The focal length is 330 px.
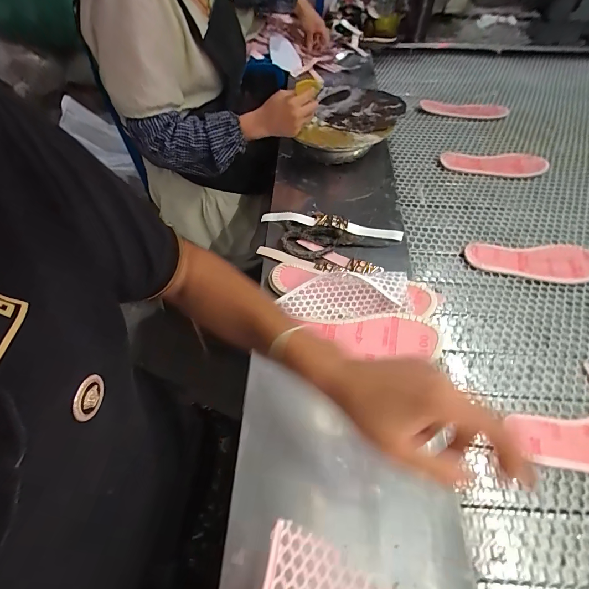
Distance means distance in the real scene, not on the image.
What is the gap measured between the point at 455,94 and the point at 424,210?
0.669 metres

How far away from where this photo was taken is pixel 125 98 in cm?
58.3

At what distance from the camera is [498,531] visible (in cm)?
37.1

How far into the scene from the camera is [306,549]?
244 mm

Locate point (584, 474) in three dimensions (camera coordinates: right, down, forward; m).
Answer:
(0.347, 0.215, 0.397)

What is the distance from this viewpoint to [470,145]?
80.3 centimetres

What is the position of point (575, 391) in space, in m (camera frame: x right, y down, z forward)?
(0.384, 0.133, 0.454)

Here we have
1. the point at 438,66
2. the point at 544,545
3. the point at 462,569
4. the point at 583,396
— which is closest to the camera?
the point at 462,569

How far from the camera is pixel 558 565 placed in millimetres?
351

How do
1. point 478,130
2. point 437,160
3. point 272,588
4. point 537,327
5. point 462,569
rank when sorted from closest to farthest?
point 272,588 → point 462,569 → point 537,327 → point 437,160 → point 478,130

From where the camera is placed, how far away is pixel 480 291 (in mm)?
561

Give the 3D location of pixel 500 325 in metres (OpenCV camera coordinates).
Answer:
(0.320, 0.048, 0.515)

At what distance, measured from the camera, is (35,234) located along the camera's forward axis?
0.559 ft

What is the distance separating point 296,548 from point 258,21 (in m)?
1.246

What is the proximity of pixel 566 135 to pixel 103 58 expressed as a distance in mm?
1050

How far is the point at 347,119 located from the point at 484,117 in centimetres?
42.0

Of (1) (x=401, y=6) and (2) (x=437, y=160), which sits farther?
(1) (x=401, y=6)

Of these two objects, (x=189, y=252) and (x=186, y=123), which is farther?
(x=186, y=123)

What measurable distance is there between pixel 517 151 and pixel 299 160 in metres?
0.511

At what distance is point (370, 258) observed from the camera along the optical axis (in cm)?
56.7

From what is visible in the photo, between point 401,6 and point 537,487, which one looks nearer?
point 537,487

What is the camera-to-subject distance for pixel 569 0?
1044 millimetres

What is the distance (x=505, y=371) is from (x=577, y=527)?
18.2 cm
